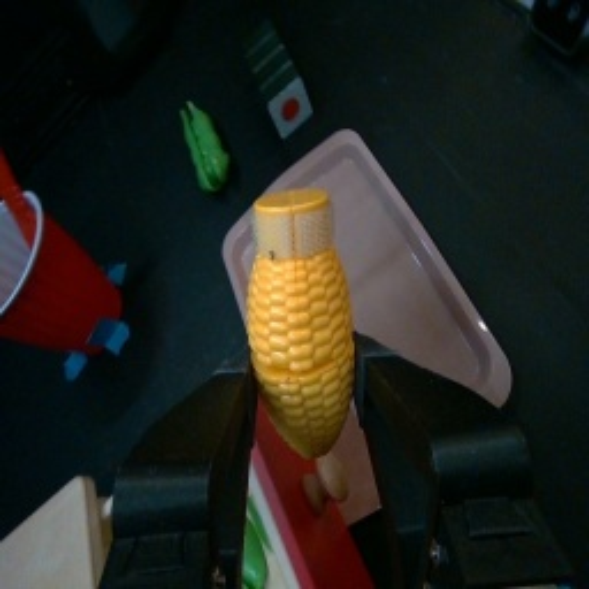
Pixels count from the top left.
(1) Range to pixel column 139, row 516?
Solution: 6.9 centimeters.
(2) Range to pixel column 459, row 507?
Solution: 7.2 centimeters.
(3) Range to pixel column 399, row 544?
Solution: 10.0 centimeters.
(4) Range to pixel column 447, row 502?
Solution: 7.2 centimeters.
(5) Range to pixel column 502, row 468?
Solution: 7.2 centimeters.
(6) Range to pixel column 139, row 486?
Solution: 7.0 centimeters.
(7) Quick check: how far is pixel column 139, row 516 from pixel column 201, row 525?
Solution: 1.2 centimeters.
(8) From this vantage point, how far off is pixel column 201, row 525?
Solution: 7.0 centimeters.
